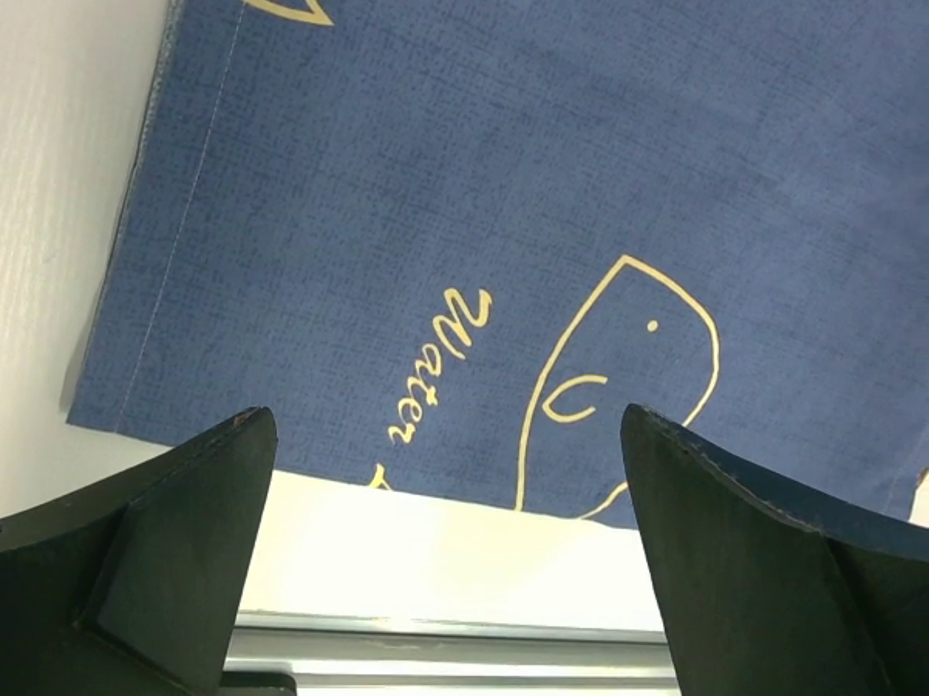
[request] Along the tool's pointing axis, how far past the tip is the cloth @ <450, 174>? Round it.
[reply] 15 cm
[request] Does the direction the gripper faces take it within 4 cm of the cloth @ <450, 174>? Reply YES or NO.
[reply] YES
